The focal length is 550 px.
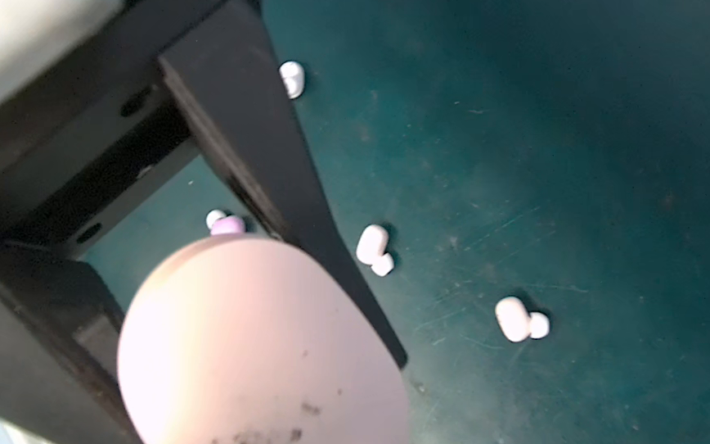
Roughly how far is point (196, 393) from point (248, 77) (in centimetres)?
4.9

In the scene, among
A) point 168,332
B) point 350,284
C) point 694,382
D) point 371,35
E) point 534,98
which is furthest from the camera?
point 371,35

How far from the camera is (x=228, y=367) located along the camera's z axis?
0.090 meters

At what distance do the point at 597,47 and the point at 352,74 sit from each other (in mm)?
147

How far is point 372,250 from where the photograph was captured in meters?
0.324

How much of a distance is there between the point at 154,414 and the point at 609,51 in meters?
0.296

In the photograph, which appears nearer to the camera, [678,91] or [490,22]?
[678,91]

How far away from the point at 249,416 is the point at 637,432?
0.822ft

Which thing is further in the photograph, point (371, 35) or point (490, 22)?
point (371, 35)

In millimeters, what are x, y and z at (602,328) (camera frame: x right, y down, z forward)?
(129, 50, 284)

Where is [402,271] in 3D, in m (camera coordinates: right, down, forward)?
(0.029, 0.025, 0.322)

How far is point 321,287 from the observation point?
0.098 metres

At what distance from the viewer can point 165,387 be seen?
0.088 m

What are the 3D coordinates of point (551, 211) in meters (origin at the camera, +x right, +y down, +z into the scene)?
(0.109, -0.007, 0.298)

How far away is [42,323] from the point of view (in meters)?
0.092

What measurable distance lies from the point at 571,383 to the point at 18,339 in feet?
0.866

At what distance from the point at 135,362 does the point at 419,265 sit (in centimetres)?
24.2

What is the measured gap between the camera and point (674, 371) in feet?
0.891

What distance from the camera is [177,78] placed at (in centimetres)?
9.3

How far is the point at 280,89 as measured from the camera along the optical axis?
9.9 cm

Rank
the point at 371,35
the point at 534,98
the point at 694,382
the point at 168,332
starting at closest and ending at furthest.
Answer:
the point at 168,332, the point at 694,382, the point at 534,98, the point at 371,35

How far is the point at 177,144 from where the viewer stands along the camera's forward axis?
128 millimetres

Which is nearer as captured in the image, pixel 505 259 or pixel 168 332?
pixel 168 332
